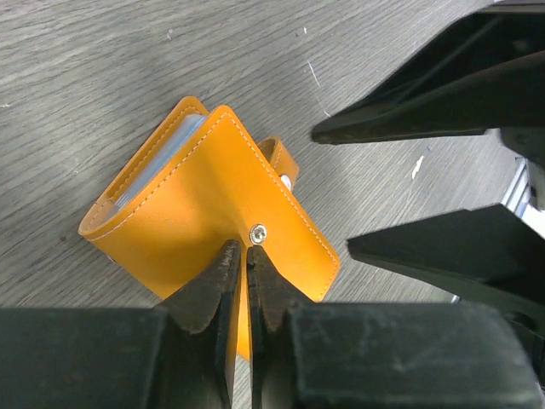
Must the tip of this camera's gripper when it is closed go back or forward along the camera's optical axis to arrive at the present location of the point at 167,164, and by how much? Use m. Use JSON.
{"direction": "back", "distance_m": 0.024}

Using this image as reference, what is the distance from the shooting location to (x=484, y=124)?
114 millimetres

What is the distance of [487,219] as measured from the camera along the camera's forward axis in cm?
17.6

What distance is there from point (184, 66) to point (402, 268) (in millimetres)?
134

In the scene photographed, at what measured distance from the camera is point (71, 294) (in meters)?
0.129

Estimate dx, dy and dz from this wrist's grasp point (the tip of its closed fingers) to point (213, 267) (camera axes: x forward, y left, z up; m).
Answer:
(-0.038, 0.005, 0.000)

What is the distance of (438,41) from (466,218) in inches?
3.23

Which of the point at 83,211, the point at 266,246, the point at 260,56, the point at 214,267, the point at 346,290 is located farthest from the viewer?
the point at 346,290

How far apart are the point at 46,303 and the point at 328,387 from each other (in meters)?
0.127

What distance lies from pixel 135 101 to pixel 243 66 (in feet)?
0.207

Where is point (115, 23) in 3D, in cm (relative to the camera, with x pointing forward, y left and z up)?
(13.8, 6.1, 7.0)

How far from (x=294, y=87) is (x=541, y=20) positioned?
12.0 centimetres

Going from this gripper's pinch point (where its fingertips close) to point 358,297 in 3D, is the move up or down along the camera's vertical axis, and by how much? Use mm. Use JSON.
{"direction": "down", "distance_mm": 47}

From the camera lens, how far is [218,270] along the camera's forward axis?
0.356ft

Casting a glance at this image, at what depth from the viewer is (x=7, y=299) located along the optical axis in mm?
115

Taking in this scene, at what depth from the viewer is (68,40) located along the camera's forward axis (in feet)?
0.415

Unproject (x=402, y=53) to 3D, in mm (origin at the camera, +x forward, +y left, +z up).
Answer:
(302, -103, 121)

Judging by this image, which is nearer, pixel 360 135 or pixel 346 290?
pixel 360 135

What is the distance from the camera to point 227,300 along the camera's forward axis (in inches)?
3.50

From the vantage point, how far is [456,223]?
181 millimetres

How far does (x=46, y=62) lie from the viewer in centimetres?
12.2

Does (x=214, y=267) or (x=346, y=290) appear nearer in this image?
(x=214, y=267)

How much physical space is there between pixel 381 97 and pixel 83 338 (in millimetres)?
150

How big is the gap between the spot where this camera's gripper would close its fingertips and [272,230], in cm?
1.9

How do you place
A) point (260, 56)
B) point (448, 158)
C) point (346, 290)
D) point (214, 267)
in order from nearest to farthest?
point (214, 267) → point (260, 56) → point (346, 290) → point (448, 158)

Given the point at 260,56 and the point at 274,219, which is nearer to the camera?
the point at 274,219

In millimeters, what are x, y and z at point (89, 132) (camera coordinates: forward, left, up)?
(133, 68, 27)
